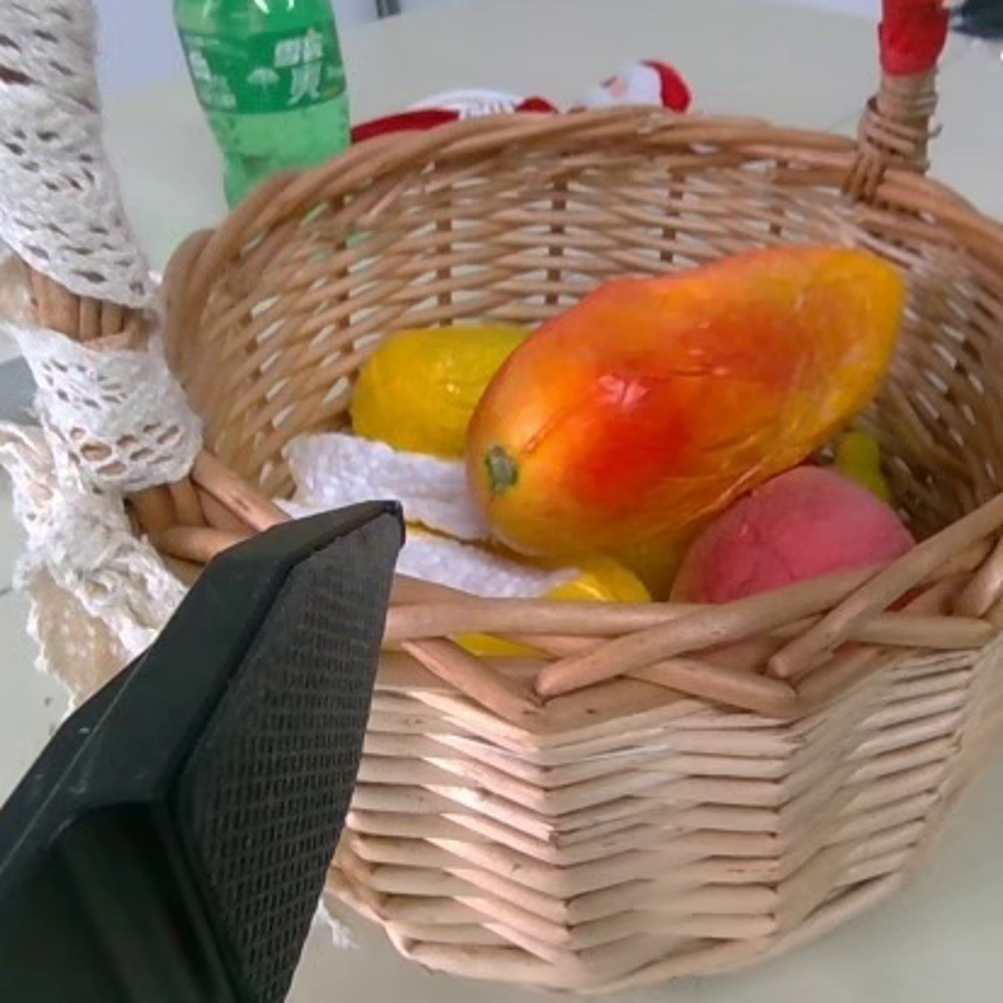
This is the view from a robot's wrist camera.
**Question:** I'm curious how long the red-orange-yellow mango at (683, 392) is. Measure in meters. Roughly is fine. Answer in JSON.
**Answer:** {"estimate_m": 0.10}

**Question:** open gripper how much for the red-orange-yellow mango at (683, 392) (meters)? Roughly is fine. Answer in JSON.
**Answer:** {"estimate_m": 0.05}

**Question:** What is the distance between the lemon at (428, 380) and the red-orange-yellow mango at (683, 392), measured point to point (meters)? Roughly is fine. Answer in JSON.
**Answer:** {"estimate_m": 0.10}

